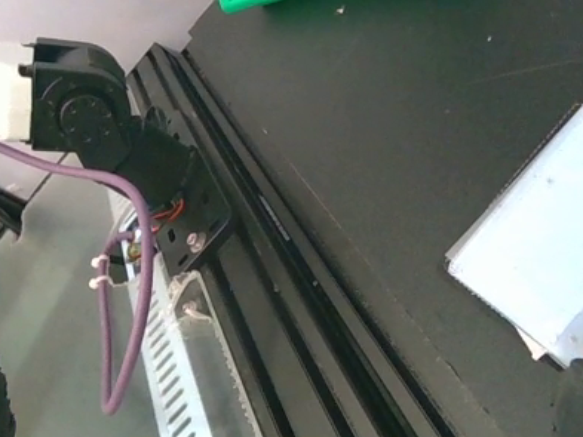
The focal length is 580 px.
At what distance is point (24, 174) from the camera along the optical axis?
750 mm

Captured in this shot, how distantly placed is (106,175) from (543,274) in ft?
0.96

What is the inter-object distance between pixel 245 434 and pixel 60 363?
249mm

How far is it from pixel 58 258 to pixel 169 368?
0.907ft

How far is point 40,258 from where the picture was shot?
2.083ft

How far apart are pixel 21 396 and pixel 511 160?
0.46m

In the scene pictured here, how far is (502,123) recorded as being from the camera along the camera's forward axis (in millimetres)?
297

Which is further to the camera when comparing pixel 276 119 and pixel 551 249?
pixel 276 119

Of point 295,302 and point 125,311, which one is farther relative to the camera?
point 125,311

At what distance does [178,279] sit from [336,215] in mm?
133

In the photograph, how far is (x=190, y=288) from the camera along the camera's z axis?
1.339ft

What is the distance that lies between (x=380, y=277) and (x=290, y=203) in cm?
10.3

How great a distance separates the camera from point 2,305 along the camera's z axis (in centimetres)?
65.0

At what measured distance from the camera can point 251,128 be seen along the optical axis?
0.47m

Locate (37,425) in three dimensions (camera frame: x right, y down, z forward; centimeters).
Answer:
(-20.8, 17.0, 47.3)

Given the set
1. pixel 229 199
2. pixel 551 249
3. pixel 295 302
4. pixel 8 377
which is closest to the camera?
pixel 551 249

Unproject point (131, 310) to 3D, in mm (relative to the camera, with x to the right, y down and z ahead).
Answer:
(-126, 72, 455)

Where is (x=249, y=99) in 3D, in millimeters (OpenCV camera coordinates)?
(-35, -101, 488)

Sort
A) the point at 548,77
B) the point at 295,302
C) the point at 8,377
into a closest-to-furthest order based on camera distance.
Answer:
the point at 548,77 → the point at 295,302 → the point at 8,377

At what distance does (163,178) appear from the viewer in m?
0.45

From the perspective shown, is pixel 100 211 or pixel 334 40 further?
pixel 100 211

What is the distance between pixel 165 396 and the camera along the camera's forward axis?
0.38m

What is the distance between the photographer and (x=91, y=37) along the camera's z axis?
2.269ft
